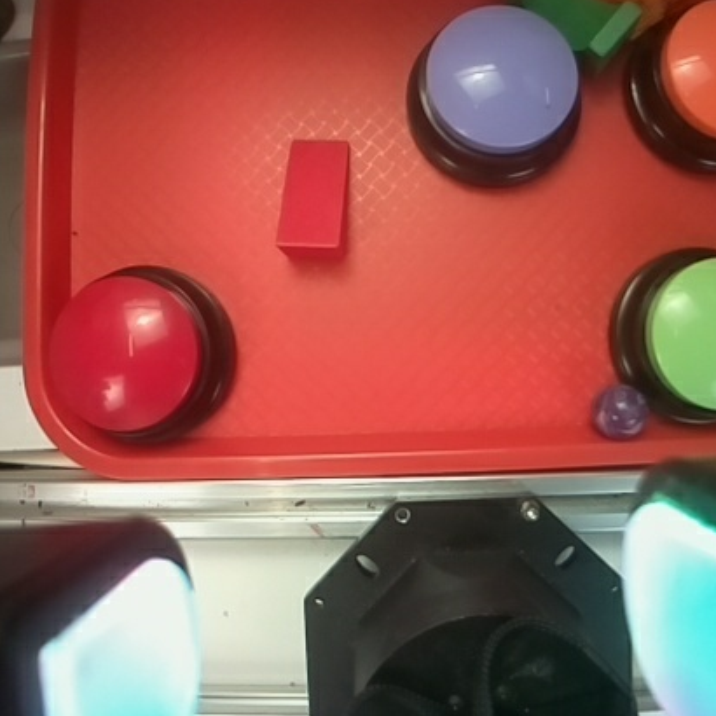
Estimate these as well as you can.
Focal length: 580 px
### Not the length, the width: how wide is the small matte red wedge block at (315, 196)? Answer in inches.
1.2 inches

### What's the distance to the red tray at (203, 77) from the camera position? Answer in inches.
11.5 inches

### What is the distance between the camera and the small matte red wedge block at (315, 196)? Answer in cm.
27.3 centimeters

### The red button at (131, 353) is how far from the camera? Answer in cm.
25.6 centimeters

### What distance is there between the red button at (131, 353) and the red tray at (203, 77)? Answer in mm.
148 millimeters

